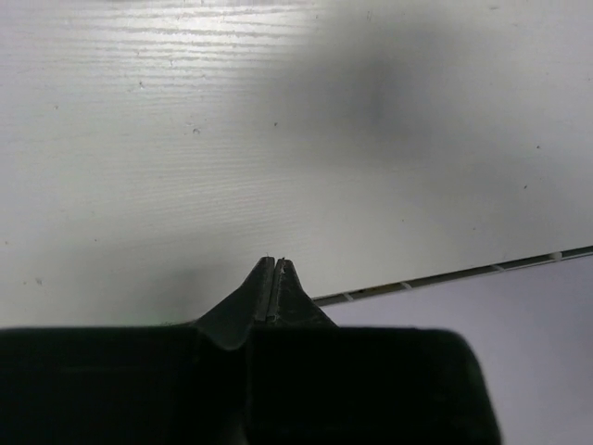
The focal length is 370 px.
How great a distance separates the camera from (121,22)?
0.700 ft

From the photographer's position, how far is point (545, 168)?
1.044 feet

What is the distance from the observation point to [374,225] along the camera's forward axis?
28.8cm

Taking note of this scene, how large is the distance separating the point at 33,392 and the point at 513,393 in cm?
45.7

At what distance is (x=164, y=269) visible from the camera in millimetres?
254

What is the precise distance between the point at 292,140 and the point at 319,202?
50 millimetres

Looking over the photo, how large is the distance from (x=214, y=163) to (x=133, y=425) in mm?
228

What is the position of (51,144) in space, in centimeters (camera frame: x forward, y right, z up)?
(21.9, -14.5, 5.0)

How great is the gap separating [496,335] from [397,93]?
0.249 m

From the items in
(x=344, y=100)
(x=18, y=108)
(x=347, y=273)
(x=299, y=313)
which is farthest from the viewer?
(x=347, y=273)

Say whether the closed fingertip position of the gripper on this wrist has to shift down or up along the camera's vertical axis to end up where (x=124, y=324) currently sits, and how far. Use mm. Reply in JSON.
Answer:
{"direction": "down", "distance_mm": 53}

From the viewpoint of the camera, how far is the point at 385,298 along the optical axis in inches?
12.00

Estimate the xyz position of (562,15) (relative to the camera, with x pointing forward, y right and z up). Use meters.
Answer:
(0.287, 0.217, 0.167)

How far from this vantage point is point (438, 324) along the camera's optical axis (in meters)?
0.326

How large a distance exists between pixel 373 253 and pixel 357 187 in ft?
0.186

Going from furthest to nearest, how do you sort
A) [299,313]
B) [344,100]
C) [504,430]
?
[504,430] → [344,100] → [299,313]

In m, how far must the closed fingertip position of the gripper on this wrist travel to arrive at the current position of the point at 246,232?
0.117

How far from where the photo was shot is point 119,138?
0.746 ft

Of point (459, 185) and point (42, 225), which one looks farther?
point (459, 185)

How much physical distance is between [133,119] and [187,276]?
0.111 m

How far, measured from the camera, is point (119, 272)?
0.247 m

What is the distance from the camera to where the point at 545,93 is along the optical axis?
30.0cm

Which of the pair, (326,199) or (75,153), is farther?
(326,199)

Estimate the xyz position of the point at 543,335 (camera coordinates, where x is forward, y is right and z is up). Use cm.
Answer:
(36.4, 25.7, -11.0)

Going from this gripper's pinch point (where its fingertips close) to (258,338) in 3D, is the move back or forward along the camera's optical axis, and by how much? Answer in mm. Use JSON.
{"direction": "back", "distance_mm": 110}

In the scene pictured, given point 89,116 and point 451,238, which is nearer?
point 89,116

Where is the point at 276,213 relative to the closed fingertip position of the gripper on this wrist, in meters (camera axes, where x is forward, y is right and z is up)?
(0.116, -0.004, 0.026)
